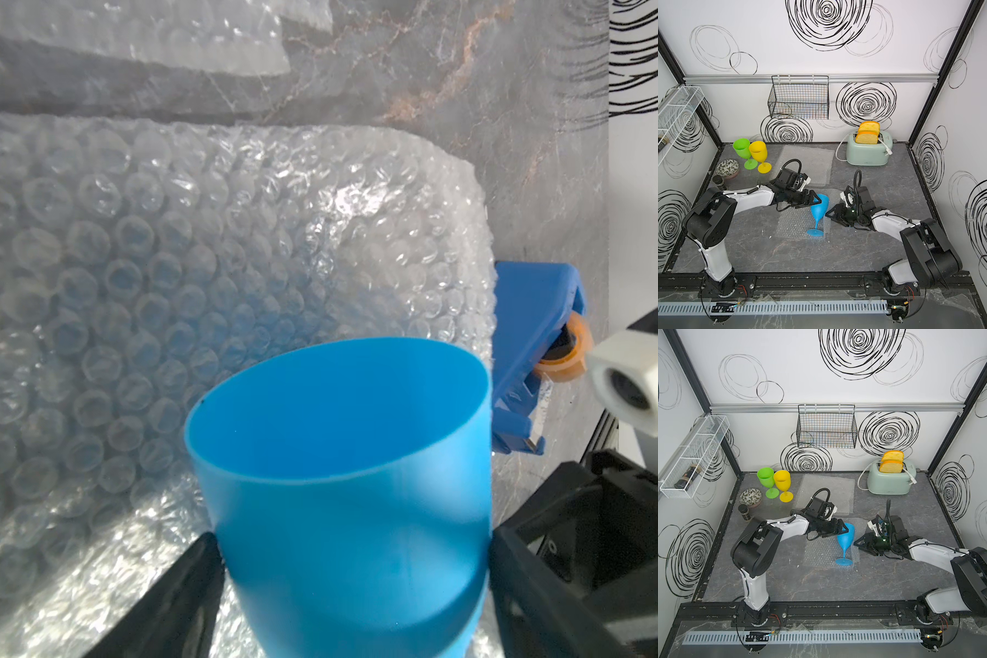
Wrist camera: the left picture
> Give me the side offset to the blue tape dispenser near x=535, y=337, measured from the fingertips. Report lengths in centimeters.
10.8 right
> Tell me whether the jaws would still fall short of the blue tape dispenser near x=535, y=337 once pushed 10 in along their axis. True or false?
false
